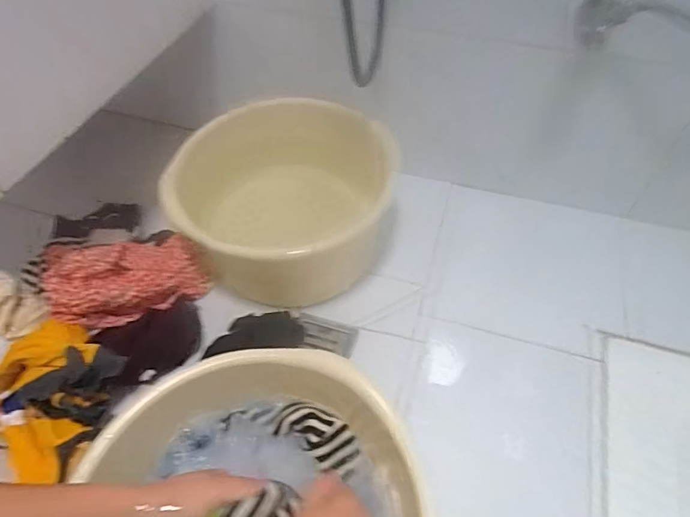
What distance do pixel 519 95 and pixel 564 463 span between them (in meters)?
0.550

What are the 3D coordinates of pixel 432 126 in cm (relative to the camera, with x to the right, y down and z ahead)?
(15.7, -23.7, 85.4)

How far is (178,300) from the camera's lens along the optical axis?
75.3 centimetres

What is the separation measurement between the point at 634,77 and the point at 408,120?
34.8 centimetres

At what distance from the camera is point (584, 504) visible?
574mm

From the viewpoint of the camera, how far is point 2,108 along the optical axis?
0.478 m

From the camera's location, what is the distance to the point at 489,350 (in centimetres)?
69.8

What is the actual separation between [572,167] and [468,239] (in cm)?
22.0

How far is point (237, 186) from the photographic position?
810 millimetres

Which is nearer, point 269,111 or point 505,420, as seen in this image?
point 505,420

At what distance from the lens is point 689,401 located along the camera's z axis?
0.666m

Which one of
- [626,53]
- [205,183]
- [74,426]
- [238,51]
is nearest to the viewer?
[74,426]

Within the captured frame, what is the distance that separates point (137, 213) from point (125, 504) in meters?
0.597

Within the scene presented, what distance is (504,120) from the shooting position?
81.2 centimetres

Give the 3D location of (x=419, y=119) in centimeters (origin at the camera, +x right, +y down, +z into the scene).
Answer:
(13.2, -24.9, 84.7)

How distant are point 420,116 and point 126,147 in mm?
653

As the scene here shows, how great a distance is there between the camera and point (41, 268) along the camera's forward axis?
725 mm

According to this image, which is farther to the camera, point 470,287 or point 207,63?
point 207,63

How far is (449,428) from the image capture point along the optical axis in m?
0.645

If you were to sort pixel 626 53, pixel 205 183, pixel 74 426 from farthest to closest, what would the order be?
pixel 205 183, pixel 626 53, pixel 74 426

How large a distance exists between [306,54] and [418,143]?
267 millimetres

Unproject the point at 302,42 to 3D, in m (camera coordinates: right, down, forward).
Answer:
(-0.076, -0.390, 0.857)
